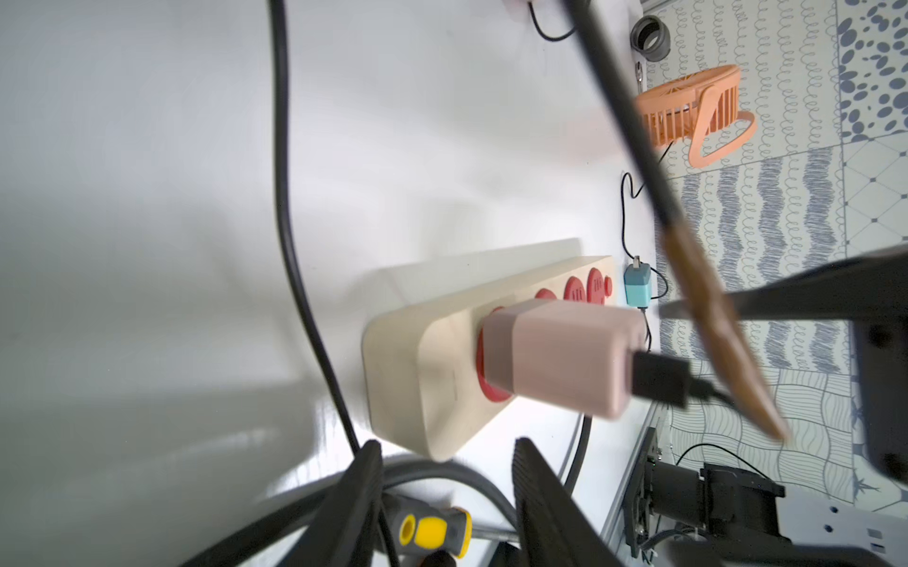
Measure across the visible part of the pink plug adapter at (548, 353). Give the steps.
True size ≈ 4.4 cm
Endpoints: (483, 345), (631, 365)
Size in the image = √((631 - 483)² + (365 - 345)²) = 149 px
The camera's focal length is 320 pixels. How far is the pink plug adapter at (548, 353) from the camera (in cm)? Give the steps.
Depth = focal length × true size / size in the image = 320 × 4.4 / 149 = 9.4 cm
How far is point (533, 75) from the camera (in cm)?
22.0
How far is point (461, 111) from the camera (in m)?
0.155
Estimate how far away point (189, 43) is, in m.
0.074
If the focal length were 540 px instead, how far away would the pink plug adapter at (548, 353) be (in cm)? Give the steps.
Depth = focal length × true size / size in the image = 540 × 4.4 / 149 = 15.9 cm
